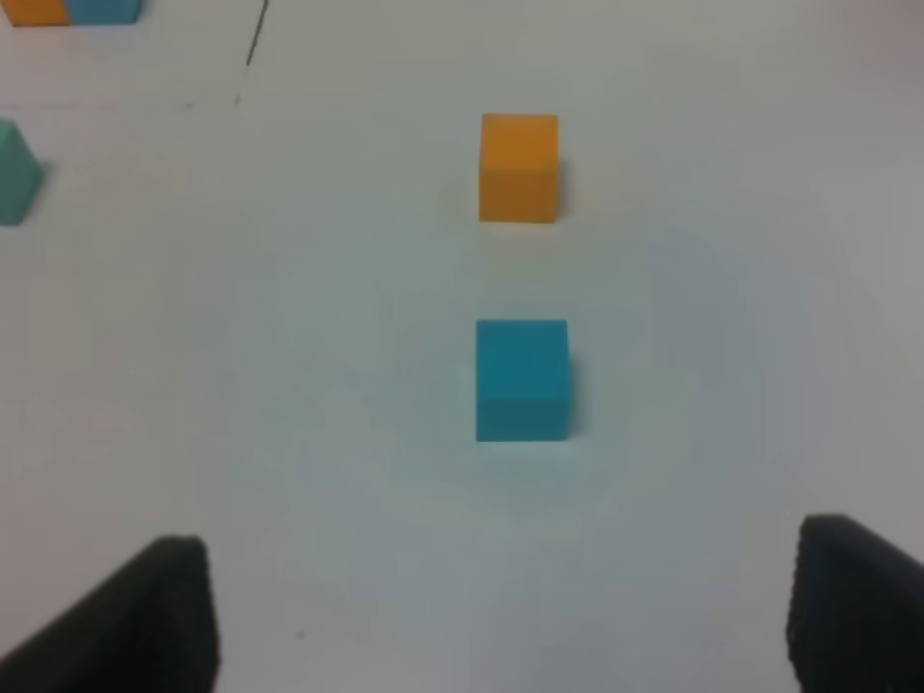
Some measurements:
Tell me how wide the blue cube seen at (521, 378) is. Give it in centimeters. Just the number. 4.0
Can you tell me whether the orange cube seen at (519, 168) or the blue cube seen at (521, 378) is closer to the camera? blue cube
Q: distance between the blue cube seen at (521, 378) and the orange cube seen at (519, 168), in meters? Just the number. 0.127
